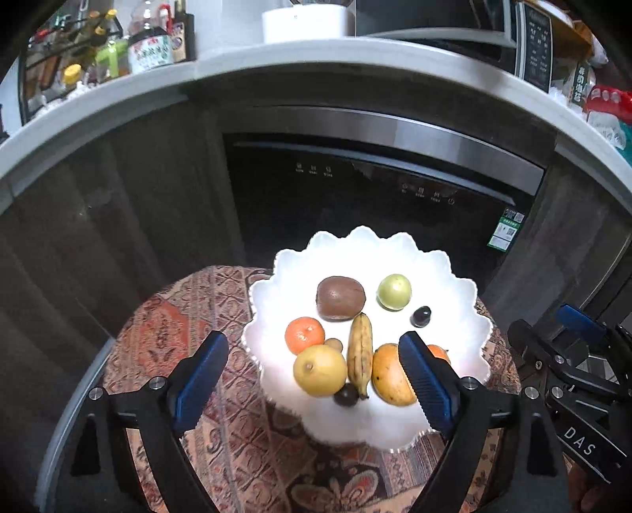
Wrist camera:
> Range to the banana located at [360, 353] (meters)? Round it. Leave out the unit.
0.25
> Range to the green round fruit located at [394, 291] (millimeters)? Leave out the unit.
297
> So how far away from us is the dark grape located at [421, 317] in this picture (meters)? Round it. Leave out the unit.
0.29
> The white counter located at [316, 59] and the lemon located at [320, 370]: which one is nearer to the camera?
lemon
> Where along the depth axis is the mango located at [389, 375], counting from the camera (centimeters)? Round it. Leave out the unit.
23
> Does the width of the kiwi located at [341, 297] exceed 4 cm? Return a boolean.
True
